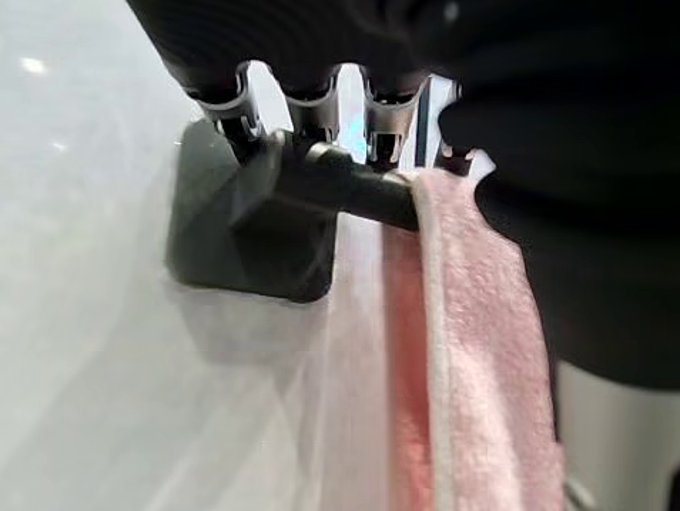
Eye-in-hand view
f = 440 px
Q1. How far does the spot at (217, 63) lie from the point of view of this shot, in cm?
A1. The depth is 9.3 cm.

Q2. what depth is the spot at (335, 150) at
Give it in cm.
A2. 15.8 cm from the camera.

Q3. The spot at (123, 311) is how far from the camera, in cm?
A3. It's 19.2 cm away.

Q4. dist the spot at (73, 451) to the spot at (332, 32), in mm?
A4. 180 mm or so.

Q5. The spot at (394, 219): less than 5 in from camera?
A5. No

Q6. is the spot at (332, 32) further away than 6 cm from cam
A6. Yes

